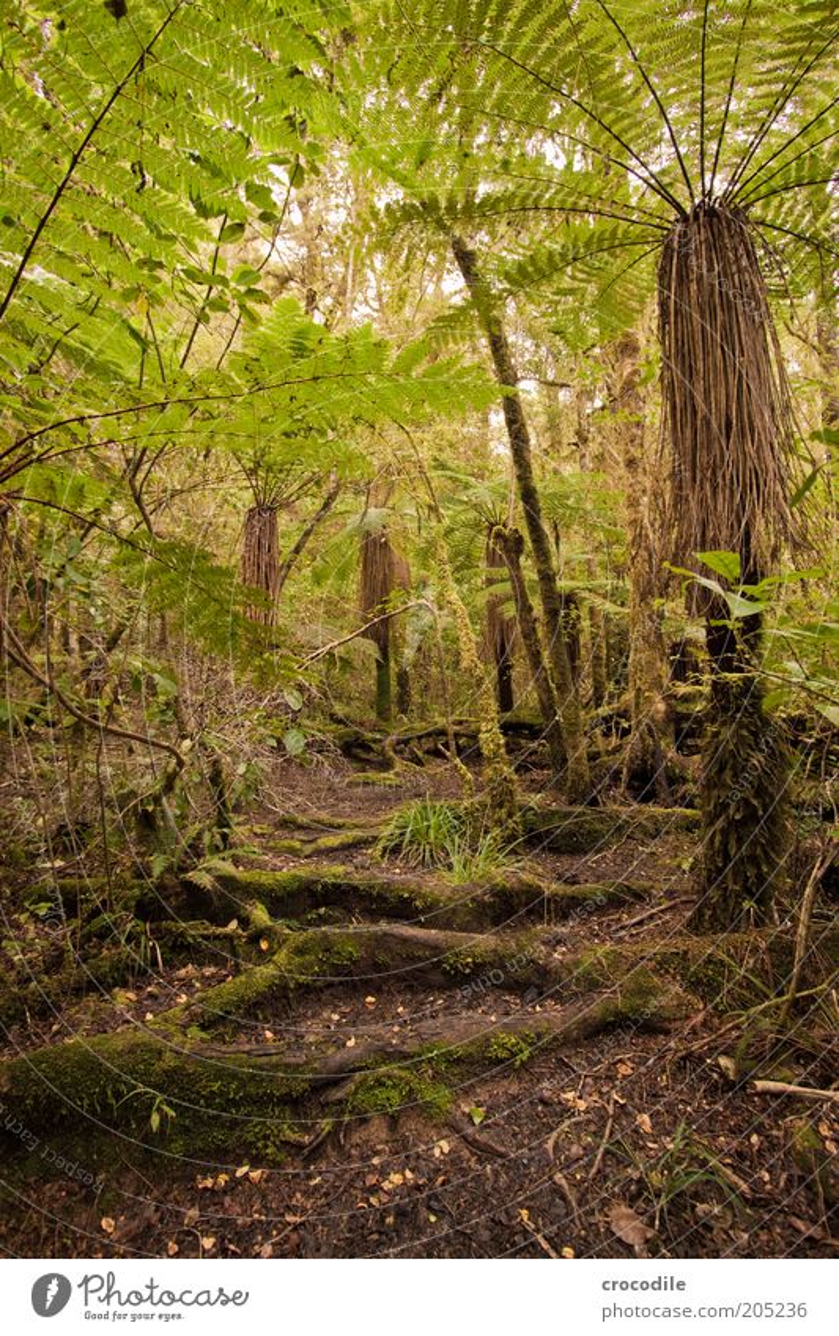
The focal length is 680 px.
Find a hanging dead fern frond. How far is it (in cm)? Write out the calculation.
Location: (724, 394)
Endpoints: (705, 205), (743, 579)
Apparent size = √((743 - 705)² + (579 - 205)²) = 376 px
Actual size ≈ 108.6 cm
Depth = focal length × actual size / apparent size = 680 × 108.6 / 376 = 196.4 cm
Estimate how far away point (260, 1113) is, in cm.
203.6
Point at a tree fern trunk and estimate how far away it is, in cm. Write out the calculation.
Location: (532, 524)
Endpoints: (462, 241), (584, 793)
Apparent size = √((584 - 462)² + (793 - 241)²) = 565 px
Actual size ≈ 318.1 cm
Depth = focal length × actual size / apparent size = 680 × 318.1 / 565 = 382.8 cm
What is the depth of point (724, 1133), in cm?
185.2
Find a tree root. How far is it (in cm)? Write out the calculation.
Location: (402, 899)
Endpoints: (170, 899), (638, 899)
Apparent size = 638 - 170 = 468 px
Actual size ≈ 206.3 cm
Depth = focal length × actual size / apparent size = 680 × 206.3 / 468 = 299.8 cm
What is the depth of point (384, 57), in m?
1.863
